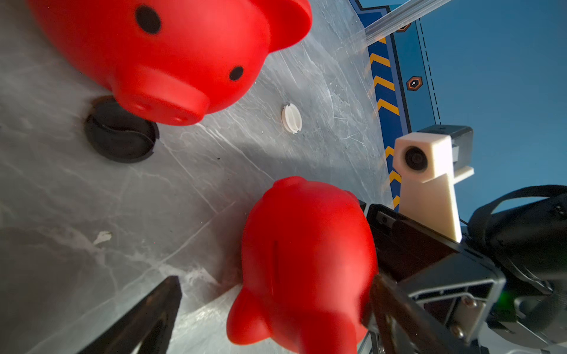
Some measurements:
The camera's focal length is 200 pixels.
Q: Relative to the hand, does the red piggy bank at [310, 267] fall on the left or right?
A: right
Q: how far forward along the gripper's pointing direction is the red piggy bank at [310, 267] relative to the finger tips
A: 1.5 cm
